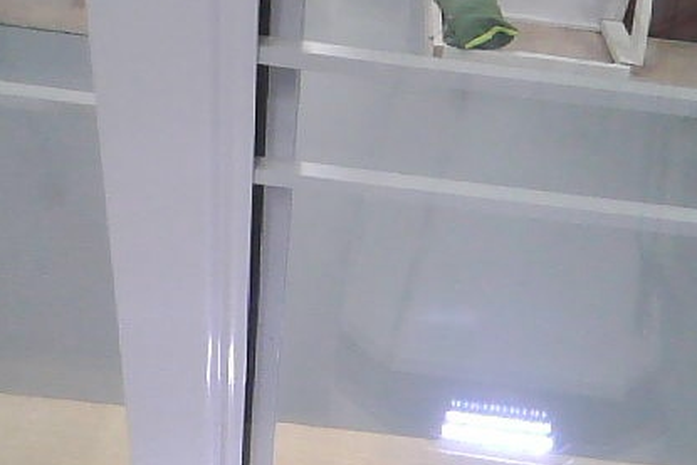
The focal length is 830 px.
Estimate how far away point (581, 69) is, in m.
0.395
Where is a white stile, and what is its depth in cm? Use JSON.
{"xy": [173, 207], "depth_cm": 44.4}
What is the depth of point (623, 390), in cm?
53.6
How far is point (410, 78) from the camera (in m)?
0.406
